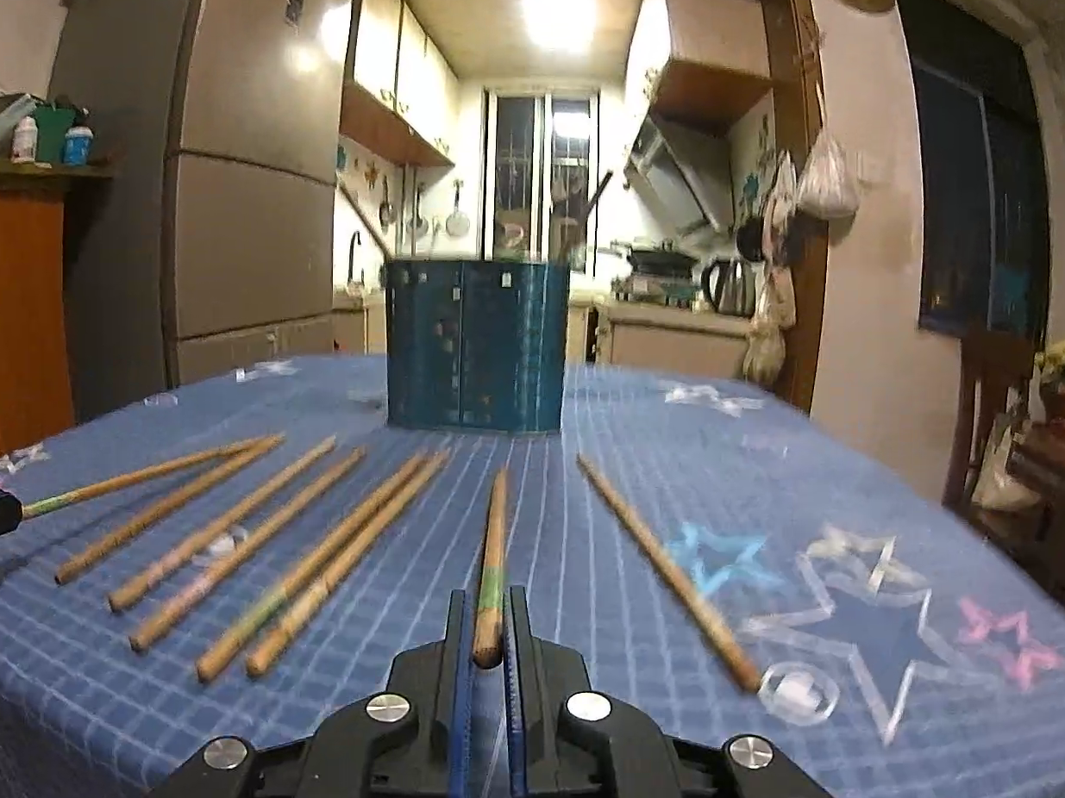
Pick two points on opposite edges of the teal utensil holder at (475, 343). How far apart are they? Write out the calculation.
Physical size: about 14.4 cm
Edges: (386, 342), (565, 348)
Size in the image = sqrt((565 - 386)^2 + (348 - 342)^2) = 179 px
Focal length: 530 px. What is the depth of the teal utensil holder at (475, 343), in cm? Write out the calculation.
Depth = focal length * physical size / size in the image = 530 * 14.4 / 179 = 42.6 cm
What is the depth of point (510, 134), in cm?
316.9
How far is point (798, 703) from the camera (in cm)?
13.9
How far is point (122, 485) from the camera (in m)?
0.29
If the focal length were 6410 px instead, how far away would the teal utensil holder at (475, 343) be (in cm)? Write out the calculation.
Depth = focal length * physical size / size in the image = 6410 * 14.4 / 179 = 515.7 cm
